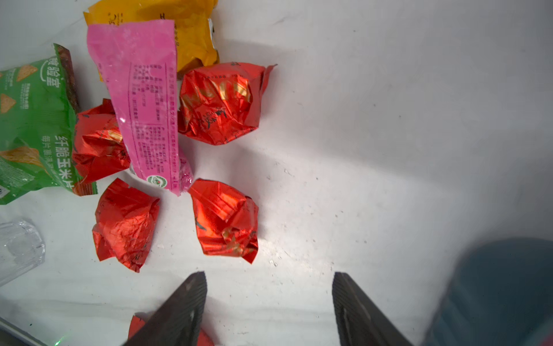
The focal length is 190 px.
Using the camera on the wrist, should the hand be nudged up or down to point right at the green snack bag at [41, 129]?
Up.

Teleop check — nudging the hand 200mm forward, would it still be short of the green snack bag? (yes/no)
No.

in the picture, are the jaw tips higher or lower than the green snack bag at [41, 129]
Lower.

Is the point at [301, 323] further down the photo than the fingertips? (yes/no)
Yes.

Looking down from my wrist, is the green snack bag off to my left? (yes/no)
Yes.

